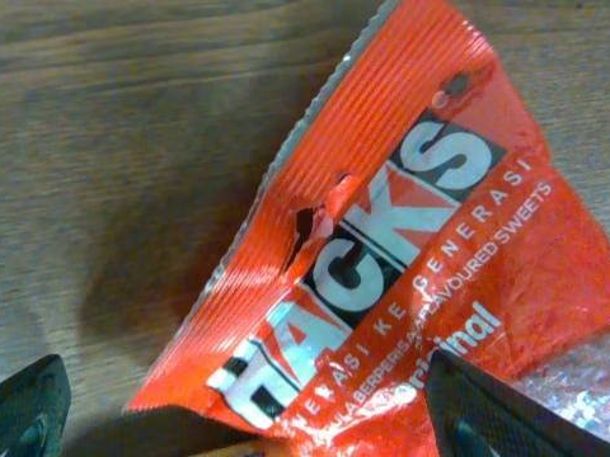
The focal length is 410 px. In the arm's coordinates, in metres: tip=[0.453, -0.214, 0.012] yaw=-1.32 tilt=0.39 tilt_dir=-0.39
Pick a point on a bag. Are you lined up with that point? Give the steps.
Bag: pixel (422, 245)
Going straight down, the gripper lands at: (244, 372)
Offset right in the picture ≈ 0.037 m
Offset up in the picture ≈ 0.031 m
Picture right, in the arm's axes = (cos(yaw), sin(yaw)) = (cos(-1.32), sin(-1.32)) = (0.248, -0.969)
Picture up, in the arm's axes = (-sin(yaw), cos(yaw)) = (0.969, 0.248)
Move = offset right × picture right + offset up × picture up = 0.037 × (0.248, -0.969) + 0.031 × (0.969, 0.248) = (0.039, -0.028) m
New position = tip + move = (0.453, -0.214) + (0.039, -0.028) = (0.492, -0.242) m
Length of the move = √(0.039² + (-0.028)²) = 0.048 m
Lined up (within 0.02 m)? 0.048 ≥ 0.02, so no
